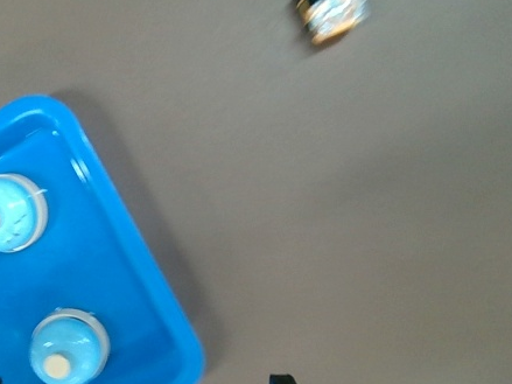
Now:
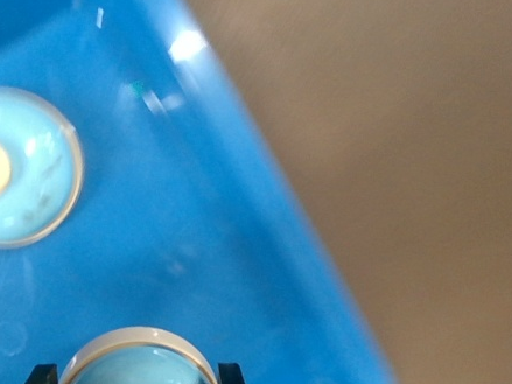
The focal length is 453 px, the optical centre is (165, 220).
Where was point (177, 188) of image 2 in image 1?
[96, 226]
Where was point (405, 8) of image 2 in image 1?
[234, 125]
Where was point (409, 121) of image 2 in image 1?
[237, 192]
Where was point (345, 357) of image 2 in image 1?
[175, 327]
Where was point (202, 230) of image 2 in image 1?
[110, 249]
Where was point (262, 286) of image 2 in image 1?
[143, 283]
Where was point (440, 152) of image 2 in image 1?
[258, 211]
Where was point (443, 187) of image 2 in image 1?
[260, 232]
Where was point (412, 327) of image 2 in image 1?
[240, 316]
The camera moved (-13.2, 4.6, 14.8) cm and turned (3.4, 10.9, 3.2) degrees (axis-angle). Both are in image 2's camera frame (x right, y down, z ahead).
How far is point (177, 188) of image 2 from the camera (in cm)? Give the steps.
Same point in image 1: (96, 226)
Lens distortion: small
With the camera's turn undone = (96, 226) rotated by (-3.4, -10.9, -3.2) degrees = (5, 261)
Parallax in x = 5 − 177 = -172 px
Pixels from centre = 5 − 165 = -160 px
Depth = (focal length × move right − pixels from centre × move ahead) ÷ parallax = (453 × (-13.2) − (-160) × 14.8) ÷ (-172) = (-5979.6 − (-2368)) ÷ (-172) = -3611.6 ÷ (-172) = 21.0 cm
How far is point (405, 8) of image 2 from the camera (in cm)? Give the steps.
Same point in image 1: (234, 125)
Lens distortion: small
With the camera's turn undone = (234, 125) rotated by (-3.4, -10.9, -3.2) degrees = (142, 152)
Parallax in x = 142 − 405 = -263 px
Pixels from centre = 142 − 165 = -23 px
Depth = (focal length × move right − pixels from centre × move ahead) ÷ parallax = (453 × (-13.2) − (-23) × 14.8) ÷ (-263) = (-5979.6 − (-340.4)) ÷ (-263) = -5639.2 ÷ (-263) = 21.4 cm
